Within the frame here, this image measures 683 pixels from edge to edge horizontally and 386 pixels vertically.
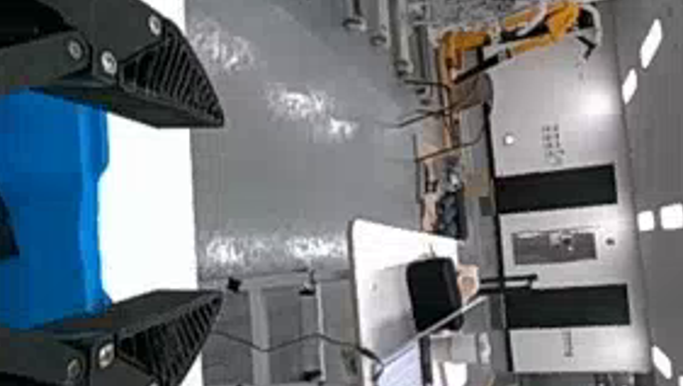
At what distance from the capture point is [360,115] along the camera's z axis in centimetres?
345.6

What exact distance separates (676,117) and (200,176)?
237.08 inches

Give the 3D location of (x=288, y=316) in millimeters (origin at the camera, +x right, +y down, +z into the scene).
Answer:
(-222, 532, 2267)

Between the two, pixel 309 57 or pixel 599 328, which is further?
pixel 599 328

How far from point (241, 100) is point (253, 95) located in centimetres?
10.9

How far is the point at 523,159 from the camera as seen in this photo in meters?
9.31

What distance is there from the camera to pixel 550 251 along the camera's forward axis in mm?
9137

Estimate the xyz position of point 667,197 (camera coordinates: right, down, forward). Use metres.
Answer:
(4.380, 0.061, 6.646)

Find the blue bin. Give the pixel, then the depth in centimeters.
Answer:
(59,200), 34.8 centimeters

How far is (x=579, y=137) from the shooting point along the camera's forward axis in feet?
29.33

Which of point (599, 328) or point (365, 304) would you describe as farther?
point (599, 328)

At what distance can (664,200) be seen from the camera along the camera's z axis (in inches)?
265.81

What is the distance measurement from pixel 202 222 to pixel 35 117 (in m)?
1.54

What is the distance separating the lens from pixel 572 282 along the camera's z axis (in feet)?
29.37

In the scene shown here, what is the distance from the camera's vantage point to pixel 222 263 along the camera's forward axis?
1.94 metres

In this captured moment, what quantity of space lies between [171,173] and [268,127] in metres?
1.85

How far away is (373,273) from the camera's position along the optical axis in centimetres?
124.0
